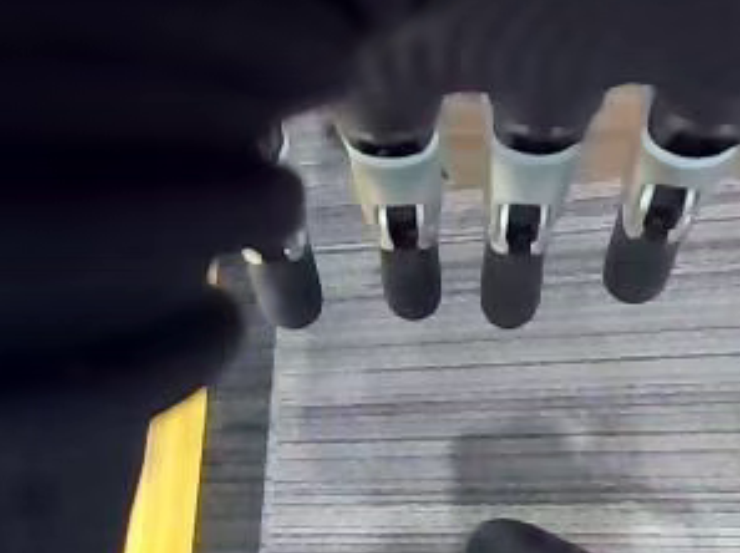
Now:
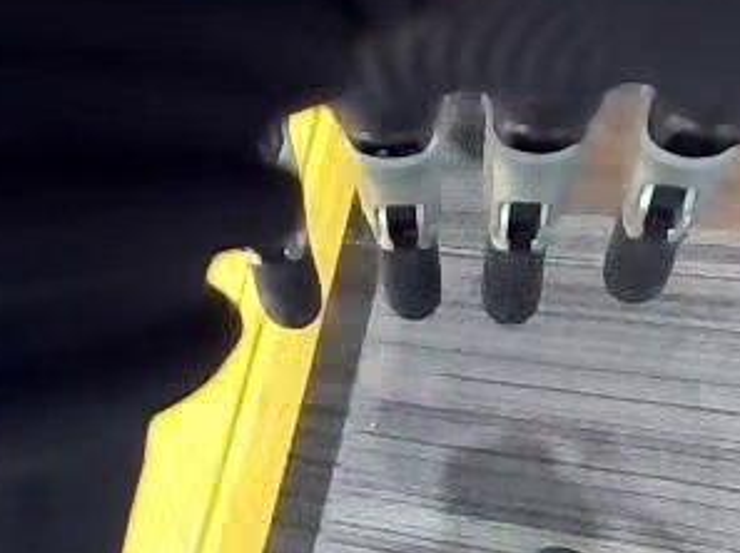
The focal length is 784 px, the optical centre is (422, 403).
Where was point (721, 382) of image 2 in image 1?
[624, 330]
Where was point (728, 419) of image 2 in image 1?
[636, 365]
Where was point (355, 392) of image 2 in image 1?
[274, 404]
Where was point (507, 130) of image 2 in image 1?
on the gripper
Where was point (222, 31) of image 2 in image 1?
on the gripper
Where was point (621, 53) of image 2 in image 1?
on the gripper
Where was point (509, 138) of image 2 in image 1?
on the gripper
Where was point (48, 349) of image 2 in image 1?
on the gripper
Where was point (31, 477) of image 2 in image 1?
on the gripper
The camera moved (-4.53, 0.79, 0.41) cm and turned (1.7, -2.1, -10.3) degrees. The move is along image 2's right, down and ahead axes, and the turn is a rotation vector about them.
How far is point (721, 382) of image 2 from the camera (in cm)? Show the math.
Match in image 1: (624, 330)
Lens distortion: small
With the camera's turn undone = (624, 330) rotated by (-1.7, 2.1, 10.3) degrees = (662, 393)
Shift in x = 662 − 721 = -59 px
Pixels from centre = 662 − 422 = 240 px
Depth = (focal length × move right − pixels from centre × move ahead) ÷ shift = (784 × (-4.53) − 240 × 0.41) ÷ (-59) = (-3551.52 − 98.4) ÷ (-59) = -3649.92 ÷ (-59) = 61.9 cm
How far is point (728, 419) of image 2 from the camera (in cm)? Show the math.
Match in image 1: (636, 365)
Lens distortion: small
With the camera's turn undone = (636, 365) rotated by (-1.7, 2.1, 10.3) degrees = (668, 430)
Shift in x = 668 − 728 = -60 px
Pixels from centre = 668 − 422 = 246 px
Depth = (focal length × move right − pixels from centre × move ahead) ÷ shift = (784 × (-4.53) − 246 × 0.41) ÷ (-60) = (-3551.52 − 100.86) ÷ (-60) = -3652.38 ÷ (-60) = 60.9 cm
